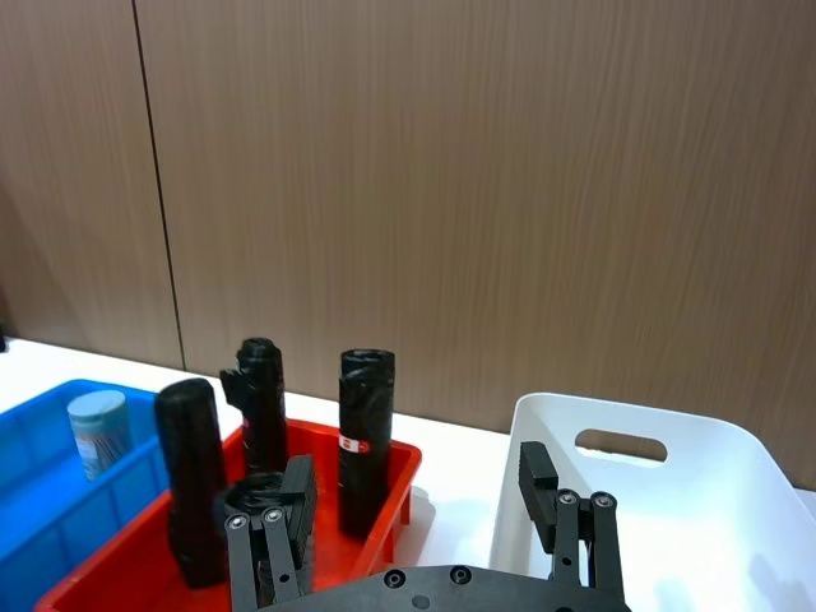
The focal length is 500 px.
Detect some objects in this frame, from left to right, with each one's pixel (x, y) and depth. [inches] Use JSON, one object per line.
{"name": "blue plastic bin", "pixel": [52, 519], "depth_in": 14.1}
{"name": "jar with blue lid", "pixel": [100, 420], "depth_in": 18.4}
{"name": "red plastic bin", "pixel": [137, 570], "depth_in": 14.0}
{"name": "black wrapped cylinder", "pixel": [189, 436], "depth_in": 13.6}
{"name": "black wrapped cylinder", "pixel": [255, 388], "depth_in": 16.9}
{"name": "black wrapped cylinder", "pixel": [367, 376], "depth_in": 15.8}
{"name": "white plastic bin", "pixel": [717, 525], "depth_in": 16.8}

